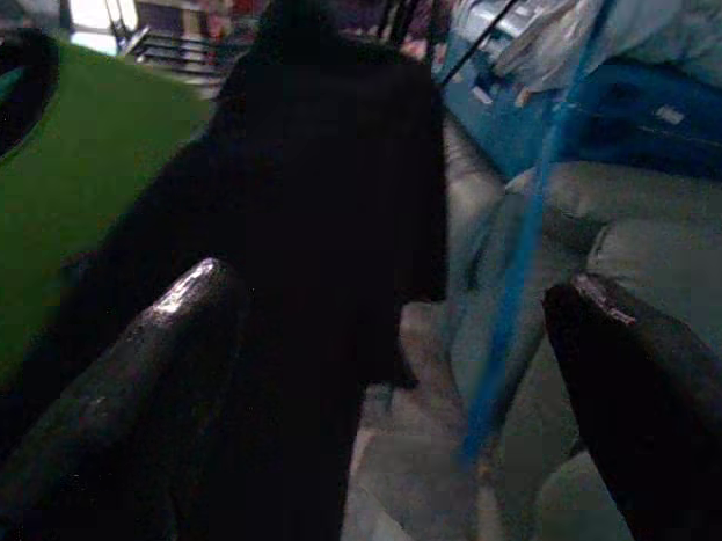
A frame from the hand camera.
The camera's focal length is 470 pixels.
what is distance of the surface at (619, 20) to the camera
I'd estimate 65.6 centimeters.
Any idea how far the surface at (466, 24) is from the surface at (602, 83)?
Straight line: 45.0 centimeters.
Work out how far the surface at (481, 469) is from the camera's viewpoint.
Roughly 91.6 centimeters from the viewpoint.
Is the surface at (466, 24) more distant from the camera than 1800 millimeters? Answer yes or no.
no
